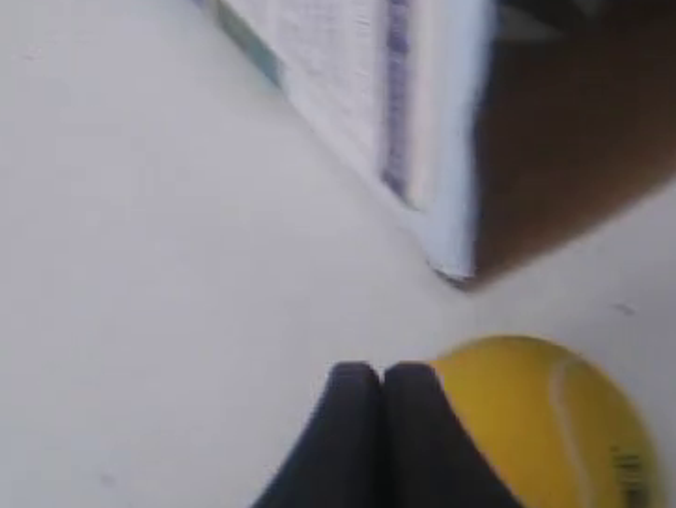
Input: Which is nearest the camera out of point (15,389) and the ball seen at (557,456)? Tell me briefly.
Output: Closer: the ball seen at (557,456)
Input: how far away is point (673,501) from the camera in this shot
Tell me briefly.
Output: Roughly 0.23 m.
Input: Is point (473,208) out past 0.1 m from the camera?
Output: Yes
Input: Report the point-to-point distance between point (635,159) and the ball seen at (557,456). Tell me briefly.
Output: About 0.14 m.
